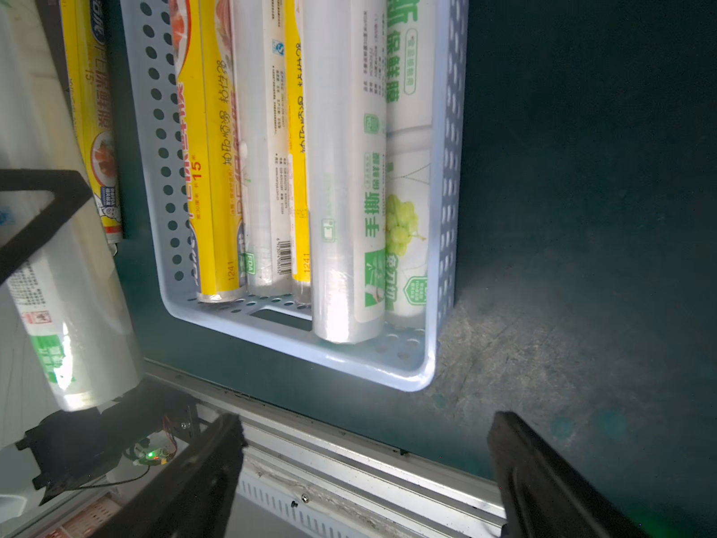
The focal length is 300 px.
TCP correction for the white roll seen at <343, 41> = 12 mm left and 114 mm up
forward end effector travel left to the white roll seen at <343, 41> = 120 mm
